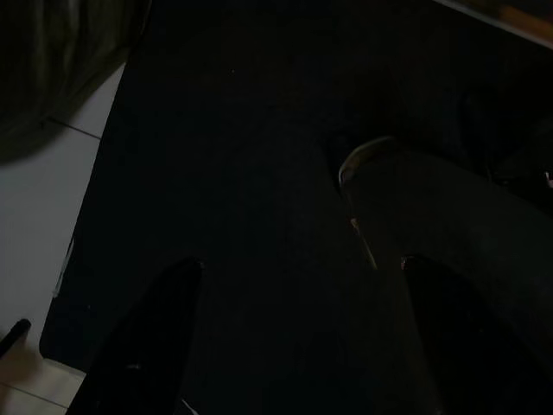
<question>Tell me how far into the scene the point at x=275, y=34 sits, measured from the camera. A rough figure will do.</question>
<answer>23 in</answer>
<question>Guess how far the point at x=377, y=56 is from the lens. A rough figure will do.</question>
<answer>23 in</answer>
<question>Work out how far the point at x=187, y=62 is from the camera's viewpoint. A rough figure will do.</question>
<answer>24 in</answer>
